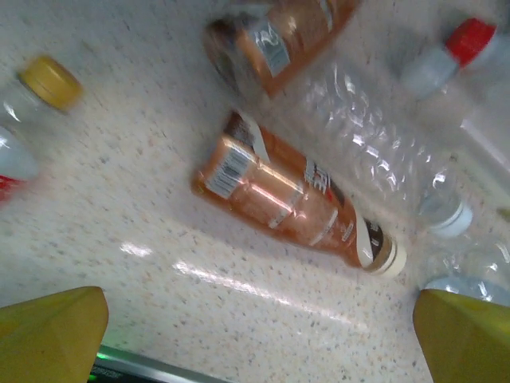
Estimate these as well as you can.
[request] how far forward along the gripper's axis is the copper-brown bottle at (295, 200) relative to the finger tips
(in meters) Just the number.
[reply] 0.090
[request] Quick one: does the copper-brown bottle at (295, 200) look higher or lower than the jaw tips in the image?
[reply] higher
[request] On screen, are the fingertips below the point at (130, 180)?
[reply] yes
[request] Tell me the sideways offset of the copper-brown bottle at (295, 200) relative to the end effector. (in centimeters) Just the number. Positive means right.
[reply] 2.0
